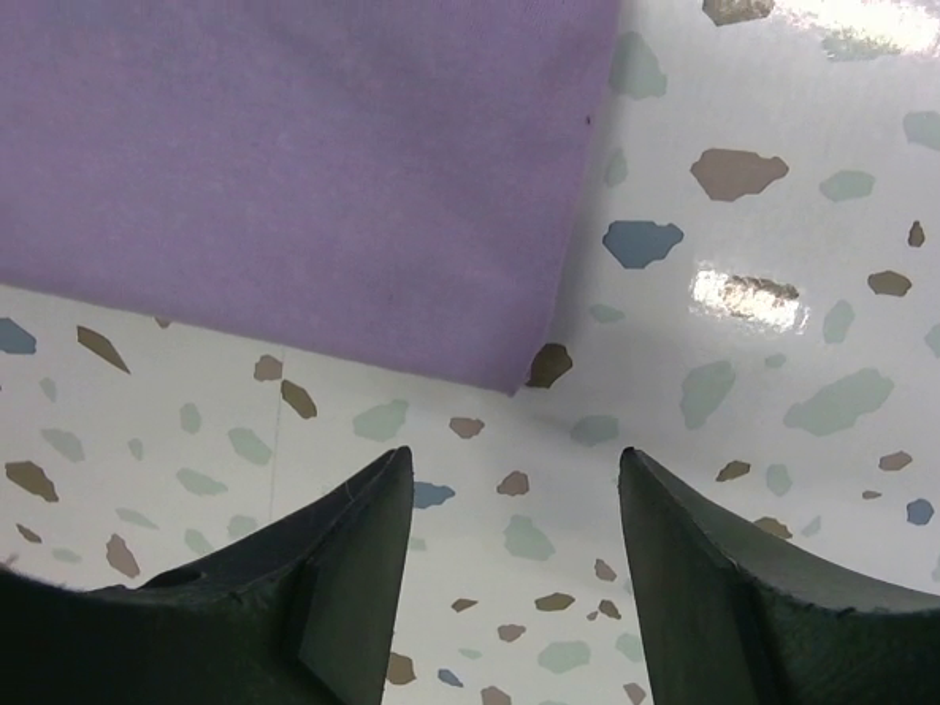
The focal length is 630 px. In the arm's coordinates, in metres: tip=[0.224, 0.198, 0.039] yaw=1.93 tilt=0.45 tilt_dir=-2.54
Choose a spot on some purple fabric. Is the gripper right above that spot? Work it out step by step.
Purple fabric: at (343, 178)
Where the gripper would land: (529, 404)
Gap right in the image ≈ -0.044 m
Gap up in the image ≈ 0.062 m
Image right, in the arm's axes = (cos(yaw), sin(yaw)) = (cos(1.93), sin(1.93)) = (-0.352, 0.936)
Image up, in the arm's axes = (-sin(yaw), cos(yaw)) = (-0.936, -0.352)
Move = gap right · image right + gap up · image up = -0.044 · (-0.352, 0.936) + 0.062 · (-0.936, -0.352) = (-0.043, -0.063) m
Goal = tip + move = (0.224, 0.198) + (-0.043, -0.063) = (0.181, 0.135) m
Distance to move = √((-0.043)² + (-0.063)²) = 0.076 m
Lined up (within 0.02 m)? 0.076 ≥ 0.02, so no
